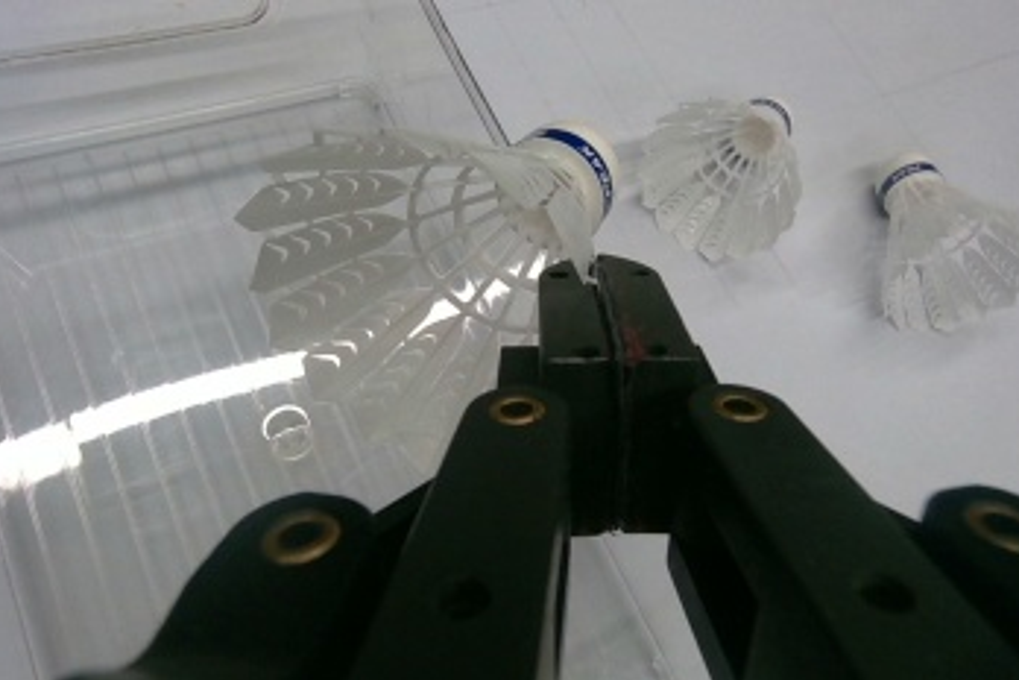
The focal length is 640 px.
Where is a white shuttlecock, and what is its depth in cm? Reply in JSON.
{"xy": [721, 174], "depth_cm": 28.2}
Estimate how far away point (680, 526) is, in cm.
8.6
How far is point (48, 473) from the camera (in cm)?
17.8
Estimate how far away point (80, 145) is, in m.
0.21
